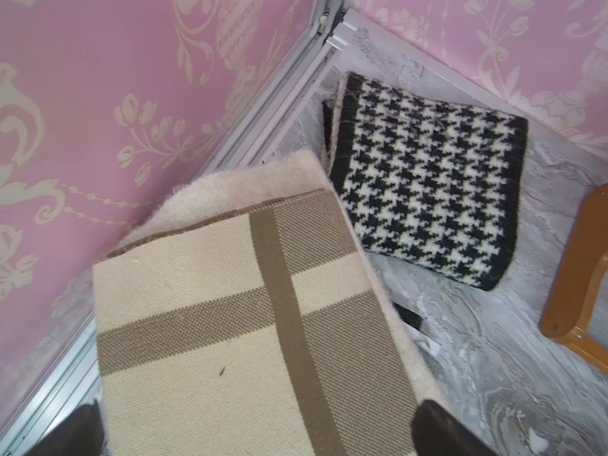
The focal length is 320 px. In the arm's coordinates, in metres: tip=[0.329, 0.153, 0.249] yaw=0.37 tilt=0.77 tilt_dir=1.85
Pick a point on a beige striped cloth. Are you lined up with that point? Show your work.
Beige striped cloth: pixel (259, 400)
Spot straight below the gripper: (239, 369)
Offset right in the image ≈ 0.015 m
Offset up in the image ≈ -0.021 m
Image right, in the arm's axes = (cos(yaw), sin(yaw)) = (cos(0.37), sin(0.37)) = (0.932, 0.362)
Image up, in the arm's axes = (-sin(yaw), cos(yaw)) = (-0.362, 0.932)
Move = offset right × image right + offset up × image up = 0.015 × (0.932, 0.362) + (-0.021) × (-0.362, 0.932) = (0.022, -0.014) m
New position = tip + move = (0.329, 0.153) + (0.022, -0.014) = (0.351, 0.139) m
Length of the move = √(0.022² + (-0.014)²) = 0.026 m
Lined up (within 0.02 m)? 0.026 ≥ 0.02, so no
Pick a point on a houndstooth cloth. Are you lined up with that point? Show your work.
Houndstooth cloth: pixel (427, 160)
Spot straight below the gripper: (239, 369)
Offset right in the image ≈ 0.195 m
Offset up in the image ≈ 0.188 m
Image right, in the arm's axes = (cos(yaw), sin(yaw)) = (cos(0.37), sin(0.37)) = (0.932, 0.362)
Image up, in the arm's axes = (-sin(yaw), cos(yaw)) = (-0.362, 0.932)
Move = offset right × image right + offset up × image up = 0.195 × (0.932, 0.362) + 0.188 × (-0.362, 0.932) = (0.114, 0.246) m
New position = tip + move = (0.329, 0.153) + (0.114, 0.246) = (0.443, 0.399) m
Length of the move = √(0.114² + 0.246²) = 0.271 m
Lined up (within 0.02 m)? 0.271 ≥ 0.02, so no
